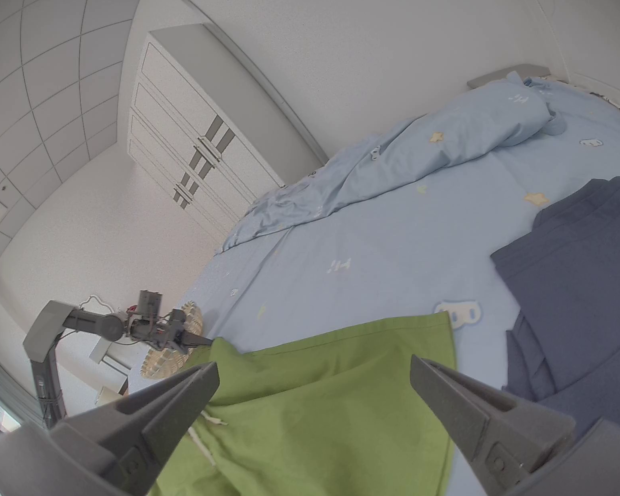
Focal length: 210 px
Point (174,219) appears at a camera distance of 97in.
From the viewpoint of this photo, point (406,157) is 18in away.
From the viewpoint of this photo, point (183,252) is 105in away.
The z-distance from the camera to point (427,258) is 10in.
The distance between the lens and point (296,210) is 28in.
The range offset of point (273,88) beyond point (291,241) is 28in.
